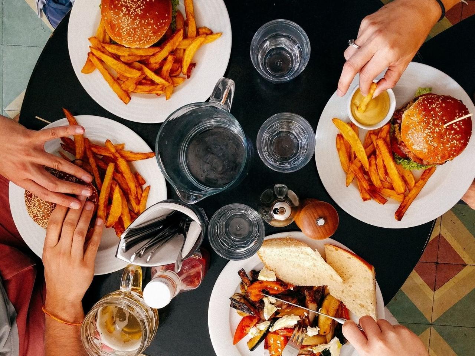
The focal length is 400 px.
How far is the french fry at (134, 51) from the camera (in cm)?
59.5
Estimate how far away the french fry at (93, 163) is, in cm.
61.4
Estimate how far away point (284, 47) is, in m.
0.634
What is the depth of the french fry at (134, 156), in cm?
60.8
